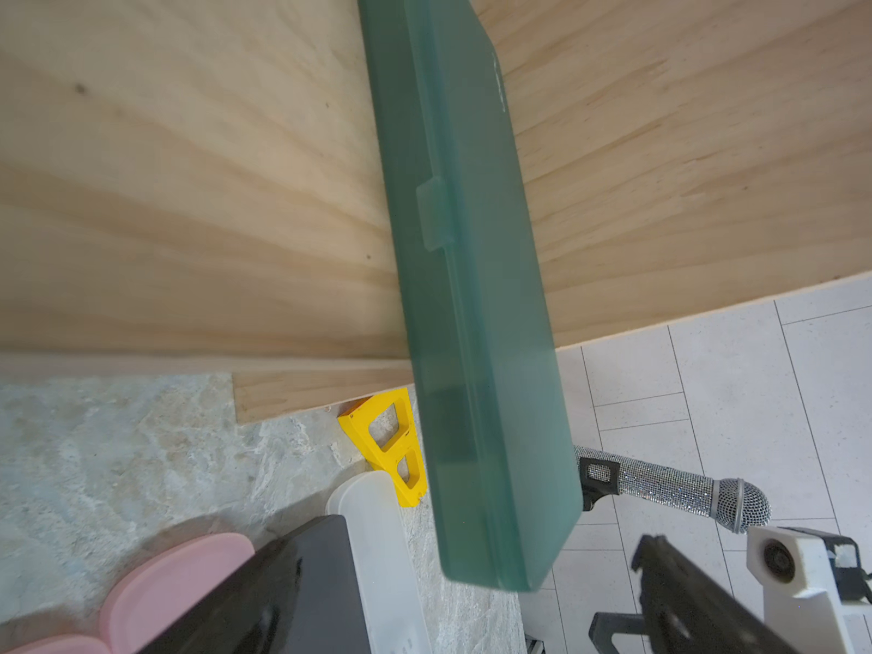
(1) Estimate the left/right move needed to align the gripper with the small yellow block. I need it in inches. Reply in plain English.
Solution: From here, 3.4 inches left.
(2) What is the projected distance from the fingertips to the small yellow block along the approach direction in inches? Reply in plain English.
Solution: Something like 8.6 inches.
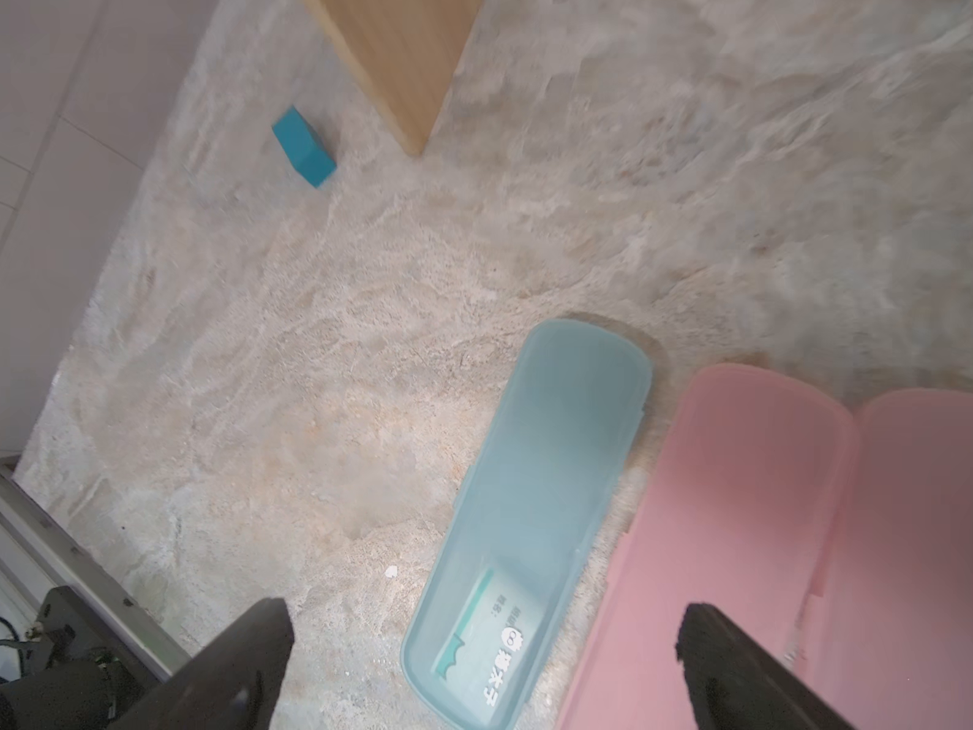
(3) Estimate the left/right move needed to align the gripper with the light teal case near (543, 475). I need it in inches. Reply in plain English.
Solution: From here, 1.4 inches right.
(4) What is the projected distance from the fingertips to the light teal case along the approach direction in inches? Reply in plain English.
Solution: Something like 5.3 inches.
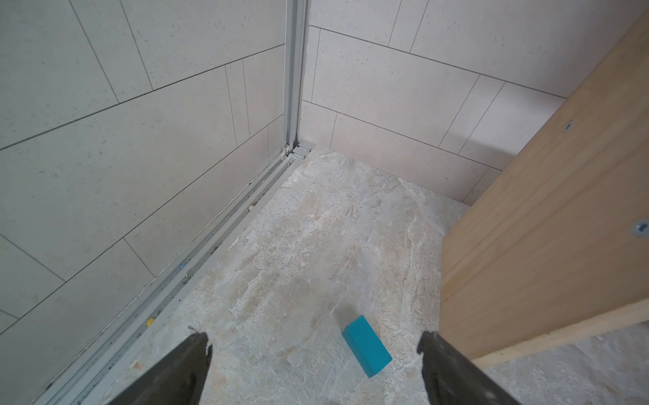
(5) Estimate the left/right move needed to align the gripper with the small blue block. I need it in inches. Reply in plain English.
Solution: From here, 2.3 inches right.
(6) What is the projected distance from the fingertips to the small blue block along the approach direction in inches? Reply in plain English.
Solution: Something like 3.2 inches.
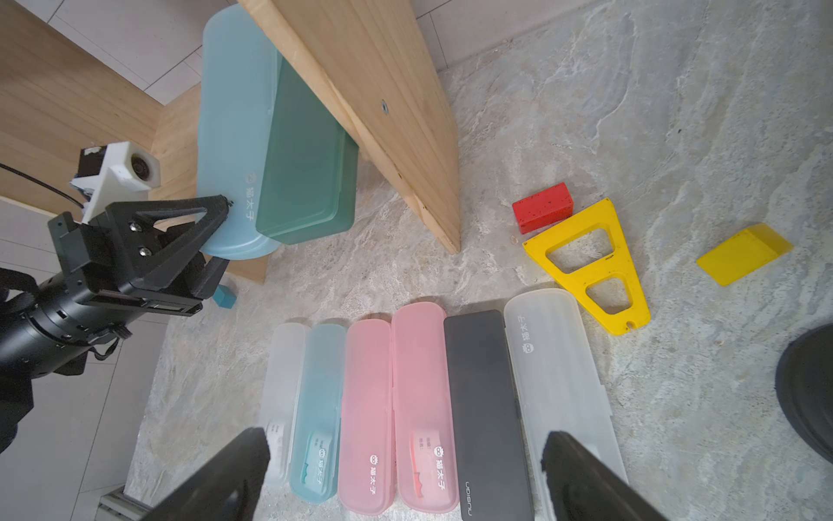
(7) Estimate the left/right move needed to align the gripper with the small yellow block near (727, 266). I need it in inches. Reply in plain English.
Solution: From here, 11.4 inches right.
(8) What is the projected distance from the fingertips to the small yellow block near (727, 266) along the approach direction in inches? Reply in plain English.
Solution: Something like 7.0 inches.
